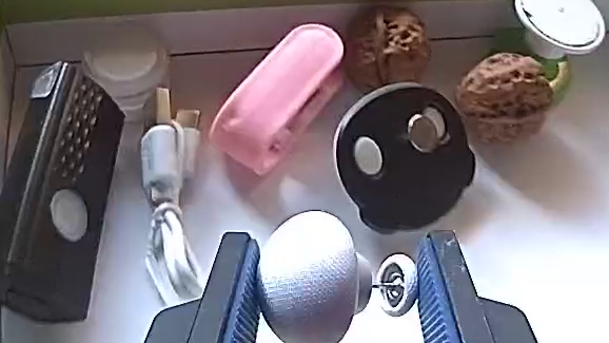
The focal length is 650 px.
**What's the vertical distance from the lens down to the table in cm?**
It's 16.4 cm up.

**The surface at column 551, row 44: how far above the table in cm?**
It's 3.1 cm up.

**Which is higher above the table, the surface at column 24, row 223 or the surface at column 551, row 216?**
It's the surface at column 24, row 223.

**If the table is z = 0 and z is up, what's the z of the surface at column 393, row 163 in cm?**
It's 1.7 cm up.

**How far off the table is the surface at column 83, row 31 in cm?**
It's 1.8 cm up.

